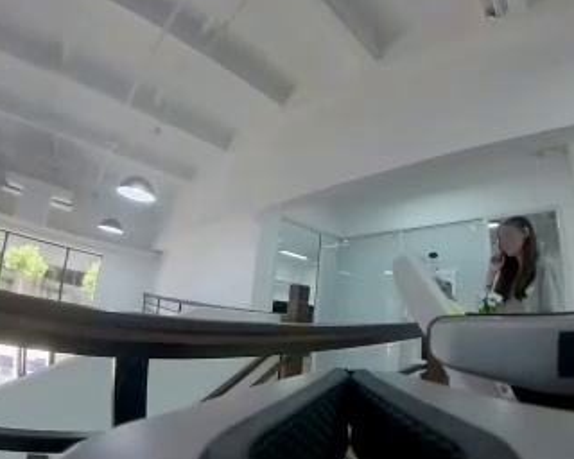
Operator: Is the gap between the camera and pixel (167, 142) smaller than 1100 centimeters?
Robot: yes
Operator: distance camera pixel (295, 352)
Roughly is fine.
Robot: Looks like 65 centimeters.
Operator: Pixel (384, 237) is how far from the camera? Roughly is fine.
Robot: 395 centimeters or so.
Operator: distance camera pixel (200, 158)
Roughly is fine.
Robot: Roughly 475 centimeters from the viewpoint.
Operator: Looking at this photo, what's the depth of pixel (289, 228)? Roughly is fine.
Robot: I'd estimate 416 centimeters.
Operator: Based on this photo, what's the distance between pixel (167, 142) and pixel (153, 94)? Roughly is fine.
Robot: It's about 96 centimeters.
